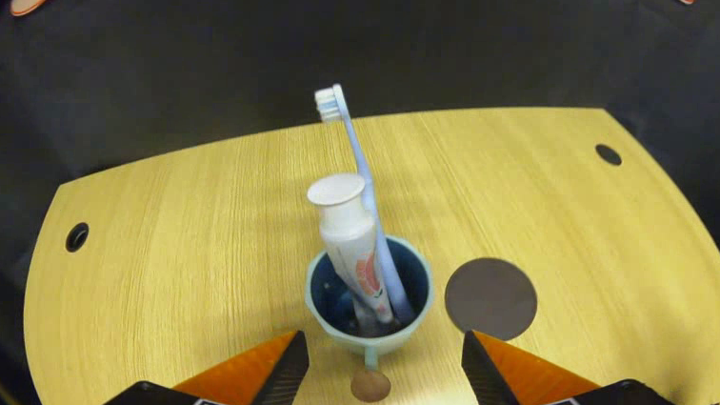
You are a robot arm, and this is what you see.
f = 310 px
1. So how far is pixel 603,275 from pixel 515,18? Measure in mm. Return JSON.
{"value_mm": 408}
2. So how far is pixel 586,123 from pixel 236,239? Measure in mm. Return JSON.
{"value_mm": 658}
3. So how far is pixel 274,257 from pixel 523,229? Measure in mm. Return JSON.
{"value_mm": 302}
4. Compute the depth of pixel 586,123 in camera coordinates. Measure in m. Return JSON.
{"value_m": 0.469}
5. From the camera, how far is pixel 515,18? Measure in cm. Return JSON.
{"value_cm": 30.6}
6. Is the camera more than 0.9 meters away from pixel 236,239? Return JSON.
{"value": false}
